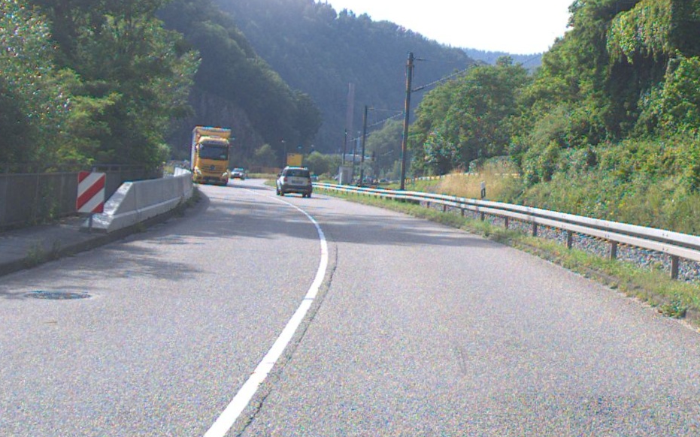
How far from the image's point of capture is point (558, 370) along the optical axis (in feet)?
31.6

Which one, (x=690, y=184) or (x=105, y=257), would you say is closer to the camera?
(x=105, y=257)

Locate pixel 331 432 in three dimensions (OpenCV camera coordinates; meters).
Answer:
(-0.10, 1.21, 7.33)

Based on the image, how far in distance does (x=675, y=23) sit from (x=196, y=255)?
3205cm

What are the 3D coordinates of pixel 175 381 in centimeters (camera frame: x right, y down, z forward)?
(-126, 113, 913)

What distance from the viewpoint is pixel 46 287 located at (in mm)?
15793

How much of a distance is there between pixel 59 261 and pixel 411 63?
46.6 m

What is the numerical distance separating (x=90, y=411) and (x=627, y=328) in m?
6.38

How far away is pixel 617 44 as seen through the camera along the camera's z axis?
5732 centimetres

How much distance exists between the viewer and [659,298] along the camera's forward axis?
14830 mm

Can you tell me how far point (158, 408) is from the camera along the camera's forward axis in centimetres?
815

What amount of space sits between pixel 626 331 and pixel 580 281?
600 centimetres

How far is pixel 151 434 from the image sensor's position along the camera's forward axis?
7271mm

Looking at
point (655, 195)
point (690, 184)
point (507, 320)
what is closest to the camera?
point (507, 320)

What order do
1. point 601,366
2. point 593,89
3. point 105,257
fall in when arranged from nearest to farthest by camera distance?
1. point 601,366
2. point 105,257
3. point 593,89

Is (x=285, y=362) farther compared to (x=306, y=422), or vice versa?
(x=285, y=362)

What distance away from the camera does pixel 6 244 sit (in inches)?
801

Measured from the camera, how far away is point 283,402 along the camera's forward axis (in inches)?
322

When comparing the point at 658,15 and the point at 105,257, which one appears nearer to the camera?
the point at 105,257

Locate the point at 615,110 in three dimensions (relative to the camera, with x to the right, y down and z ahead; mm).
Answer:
(13753, -5350, 61881)

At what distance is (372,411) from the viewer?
797cm

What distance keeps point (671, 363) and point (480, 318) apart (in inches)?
137

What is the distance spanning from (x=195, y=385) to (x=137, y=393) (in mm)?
470
